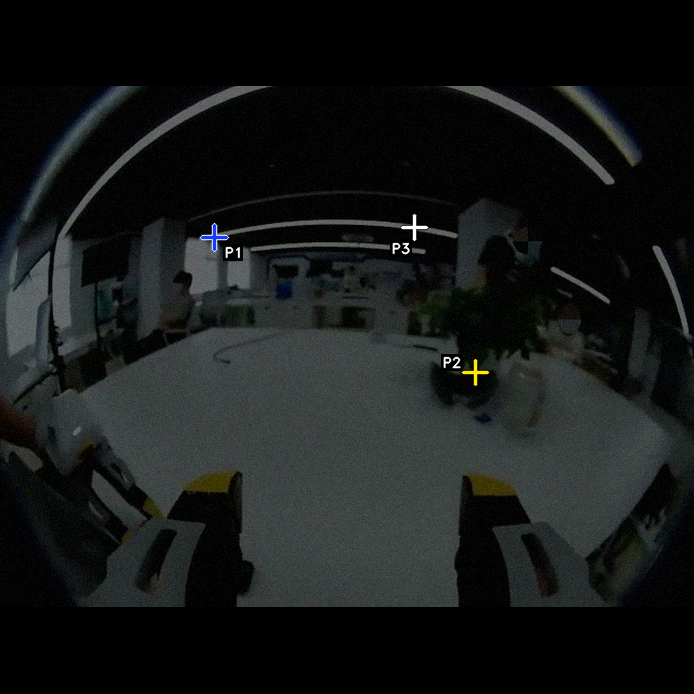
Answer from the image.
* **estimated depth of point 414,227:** 3.93 metres
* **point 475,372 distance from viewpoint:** 0.50 metres
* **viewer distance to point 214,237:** 4.19 metres
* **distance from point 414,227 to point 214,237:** 4.59 metres
